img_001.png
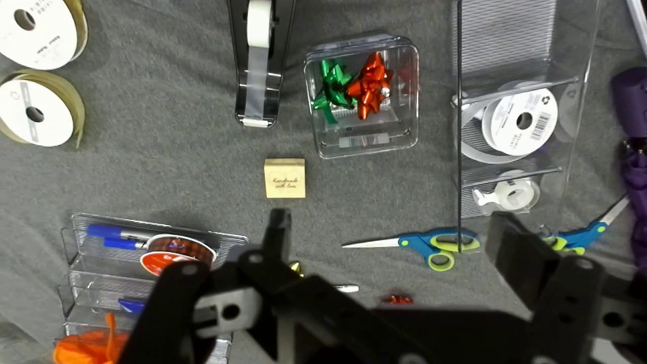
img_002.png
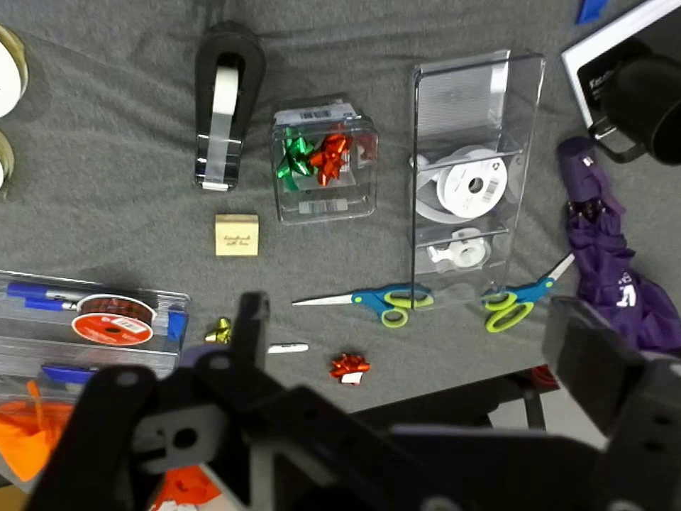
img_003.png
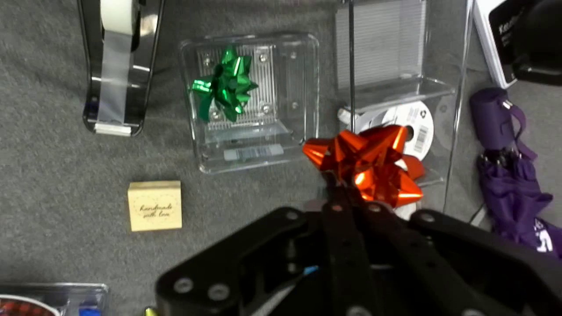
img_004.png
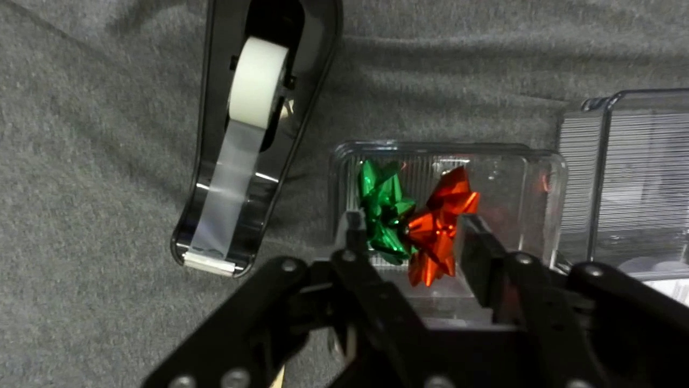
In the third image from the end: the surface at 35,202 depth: 58.3 centimeters.
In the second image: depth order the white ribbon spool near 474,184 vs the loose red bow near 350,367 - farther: The loose red bow.
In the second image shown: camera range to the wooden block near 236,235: 63.4 centimeters.
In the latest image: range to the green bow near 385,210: 18.9 centimeters.
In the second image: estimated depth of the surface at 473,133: 61.4 centimeters.
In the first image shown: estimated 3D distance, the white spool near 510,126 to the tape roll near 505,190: 10.8 centimeters.
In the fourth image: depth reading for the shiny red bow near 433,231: 19.4 centimeters.
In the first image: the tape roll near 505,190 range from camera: 50.0 centimeters.
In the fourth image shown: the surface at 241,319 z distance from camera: 9.5 centimeters.
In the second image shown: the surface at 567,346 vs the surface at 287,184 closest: The surface at 567,346.
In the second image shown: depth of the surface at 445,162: 58.3 centimeters.
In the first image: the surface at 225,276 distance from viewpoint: 11.3 centimeters.
